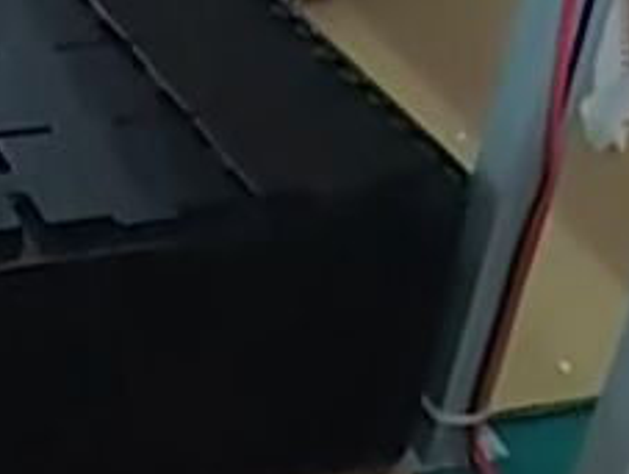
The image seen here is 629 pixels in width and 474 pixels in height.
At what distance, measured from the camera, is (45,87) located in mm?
785

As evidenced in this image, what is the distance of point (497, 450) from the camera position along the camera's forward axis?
0.889 metres

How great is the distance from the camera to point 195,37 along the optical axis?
87.5 cm

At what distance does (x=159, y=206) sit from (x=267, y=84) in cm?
15.4

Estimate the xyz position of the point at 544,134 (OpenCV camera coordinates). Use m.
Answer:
(0.111, -0.050, 0.774)

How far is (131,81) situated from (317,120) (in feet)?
0.329

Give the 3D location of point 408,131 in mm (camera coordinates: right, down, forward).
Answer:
(50, -56, 834)

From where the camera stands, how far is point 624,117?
1.220 metres

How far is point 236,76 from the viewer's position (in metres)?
0.836

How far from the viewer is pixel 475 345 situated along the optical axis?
83.3 centimetres

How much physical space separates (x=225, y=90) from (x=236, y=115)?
0.019m

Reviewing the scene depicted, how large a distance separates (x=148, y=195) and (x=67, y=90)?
0.107m

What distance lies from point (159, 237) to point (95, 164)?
0.056 metres

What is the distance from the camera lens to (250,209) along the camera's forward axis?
71.2 cm

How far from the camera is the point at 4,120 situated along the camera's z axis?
75.6cm

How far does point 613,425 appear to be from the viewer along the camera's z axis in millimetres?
691

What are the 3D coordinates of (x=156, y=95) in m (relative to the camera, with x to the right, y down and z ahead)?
(-0.081, -0.072, 0.790)
